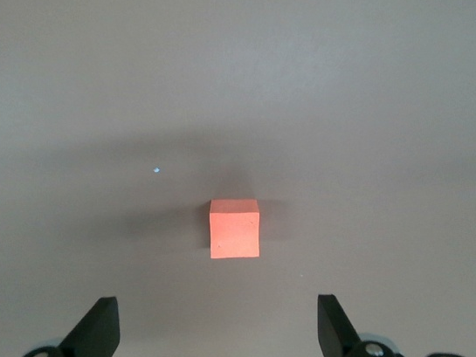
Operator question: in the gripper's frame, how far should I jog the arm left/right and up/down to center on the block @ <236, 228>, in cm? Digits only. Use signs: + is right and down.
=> [1, 3]
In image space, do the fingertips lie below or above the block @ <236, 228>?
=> below
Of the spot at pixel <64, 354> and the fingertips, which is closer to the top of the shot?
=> the fingertips
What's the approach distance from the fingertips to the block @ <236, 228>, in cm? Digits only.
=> 26
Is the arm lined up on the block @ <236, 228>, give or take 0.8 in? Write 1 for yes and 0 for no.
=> 0
